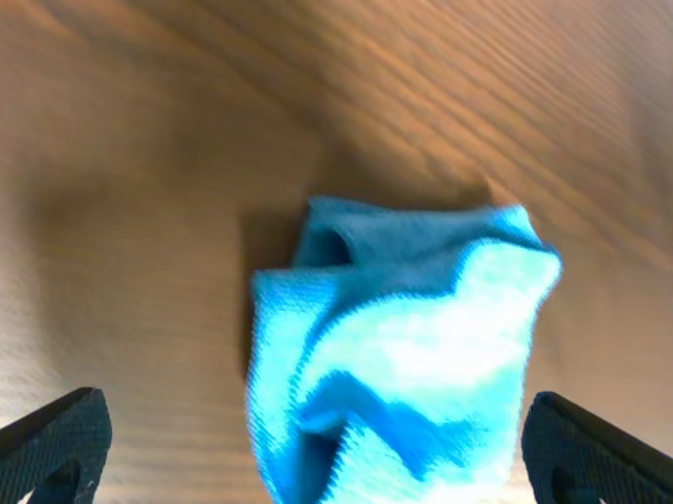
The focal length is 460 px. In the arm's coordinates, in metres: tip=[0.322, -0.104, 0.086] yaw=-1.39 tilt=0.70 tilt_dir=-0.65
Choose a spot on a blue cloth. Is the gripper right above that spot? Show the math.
Blue cloth: pixel (397, 314)
Spot straight below the gripper: (179, 336)
Gap right in the picture: about 0.070 m
Gap up in the picture: about 0.010 m
Picture right, in the arm's axes = (cos(yaw), sin(yaw)) = (cos(-1.39), sin(-1.39)) = (0.180, -0.984)
Picture up, in the arm's axes = (-sin(yaw), cos(yaw)) = (0.984, 0.180)
Move = gap right * picture right + gap up * picture up = 0.070 * (0.180, -0.984) + 0.010 * (0.984, 0.180) = (0.022, -0.067) m
Goal = tip + move = (0.322, -0.104) + (0.022, -0.067) = (0.344, -0.171) m
Length of the move = sqrt(0.022^2 + (-0.067)^2) = 0.071 m
Lined up (within 0.02 m)? 0.071 >= 0.02, so no
